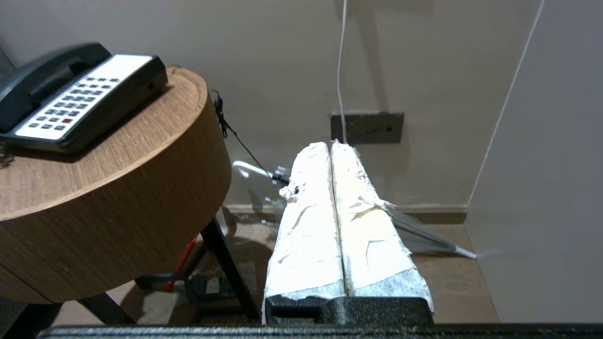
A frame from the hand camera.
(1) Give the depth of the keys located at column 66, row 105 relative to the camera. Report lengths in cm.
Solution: The distance from the camera to the keys located at column 66, row 105 is 40.4 cm.
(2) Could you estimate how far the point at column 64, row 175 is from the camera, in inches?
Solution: The point at column 64, row 175 has a depth from the camera of 14.0 in.
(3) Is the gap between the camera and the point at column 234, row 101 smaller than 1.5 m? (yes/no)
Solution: yes
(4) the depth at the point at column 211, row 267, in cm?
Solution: The depth of the point at column 211, row 267 is 90.1 cm.
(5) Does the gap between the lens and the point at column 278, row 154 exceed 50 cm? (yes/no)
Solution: yes
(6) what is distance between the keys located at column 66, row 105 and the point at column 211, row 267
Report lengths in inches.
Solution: Measured in 3D, the distance from the keys located at column 66, row 105 to the point at column 211, row 267 is 24.6 in.
